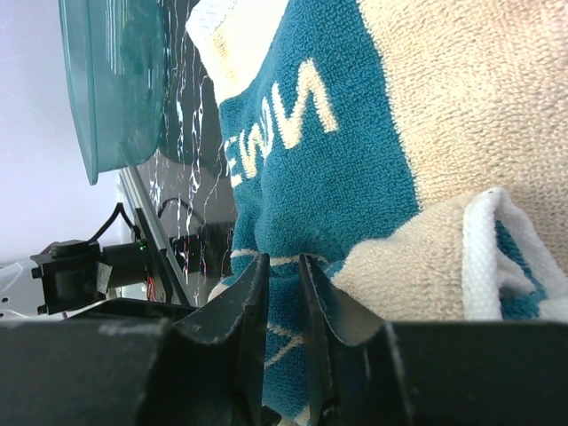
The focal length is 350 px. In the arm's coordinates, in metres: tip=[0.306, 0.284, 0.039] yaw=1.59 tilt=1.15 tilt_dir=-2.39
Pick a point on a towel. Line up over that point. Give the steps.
Towel: pixel (395, 129)
Spot straight below the gripper: (284, 261)
Error right in the image: about 0.051 m
Error up in the image: about 0.051 m
Image right, in the arm's axes = (cos(yaw), sin(yaw)) = (cos(1.59), sin(1.59)) = (-0.019, 1.000)
Image up, in the arm's axes = (-sin(yaw), cos(yaw)) = (-1.000, -0.019)
Move = error right * image right + error up * image up = 0.051 * (-0.019, 1.000) + 0.051 * (-1.000, -0.019) = (-0.052, 0.050) m
Goal = tip + move = (0.306, 0.284) + (-0.052, 0.050) = (0.254, 0.334) m
Length of the move = sqrt((-0.052)^2 + 0.050^2) = 0.072 m
Lined up before the move (within 0.02 m)? 0.072 >= 0.02, so no
